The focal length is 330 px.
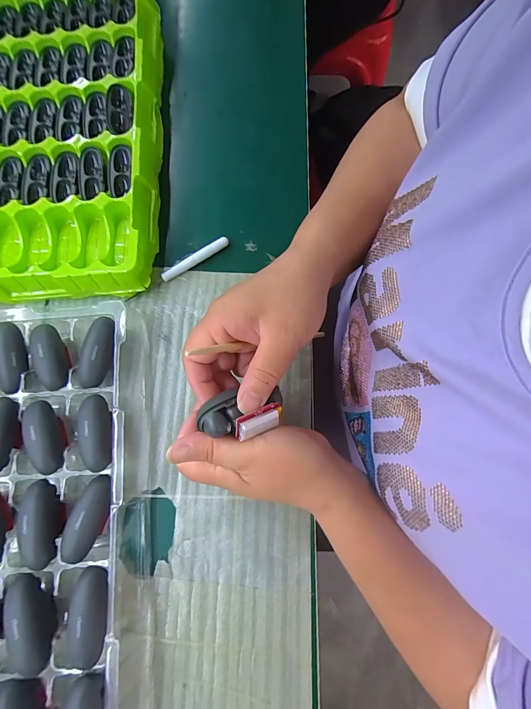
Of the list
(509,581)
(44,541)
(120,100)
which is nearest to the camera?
(509,581)

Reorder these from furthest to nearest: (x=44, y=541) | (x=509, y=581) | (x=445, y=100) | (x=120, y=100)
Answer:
(x=120, y=100) → (x=44, y=541) → (x=445, y=100) → (x=509, y=581)

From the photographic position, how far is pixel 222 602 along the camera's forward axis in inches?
11.20

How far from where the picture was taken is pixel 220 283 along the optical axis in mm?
356

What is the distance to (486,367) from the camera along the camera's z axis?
6.97 inches

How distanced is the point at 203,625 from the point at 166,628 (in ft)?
0.10

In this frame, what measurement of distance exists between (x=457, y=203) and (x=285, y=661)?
37.0 centimetres

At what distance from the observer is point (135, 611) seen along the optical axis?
27.9 centimetres

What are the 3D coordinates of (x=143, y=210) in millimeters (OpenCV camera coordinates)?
(-129, -152, 345)

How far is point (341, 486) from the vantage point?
0.23m

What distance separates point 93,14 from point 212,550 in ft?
2.01

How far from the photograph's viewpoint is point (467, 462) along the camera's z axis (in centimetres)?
17.7

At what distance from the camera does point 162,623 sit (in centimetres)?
27.9

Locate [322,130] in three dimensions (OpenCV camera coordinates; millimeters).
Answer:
(110, -428, 624)

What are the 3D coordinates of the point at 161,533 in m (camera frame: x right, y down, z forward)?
(-0.094, 0.162, 0.295)

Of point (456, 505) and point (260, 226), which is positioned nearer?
point (456, 505)

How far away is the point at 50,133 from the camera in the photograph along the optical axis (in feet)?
1.20

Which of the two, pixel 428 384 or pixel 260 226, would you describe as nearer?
pixel 428 384

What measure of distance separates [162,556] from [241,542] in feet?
0.23

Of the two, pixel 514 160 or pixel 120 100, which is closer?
pixel 514 160

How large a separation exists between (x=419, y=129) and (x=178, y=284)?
0.26 metres

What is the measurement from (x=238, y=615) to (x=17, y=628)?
0.17 meters

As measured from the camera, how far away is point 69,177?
1.142ft
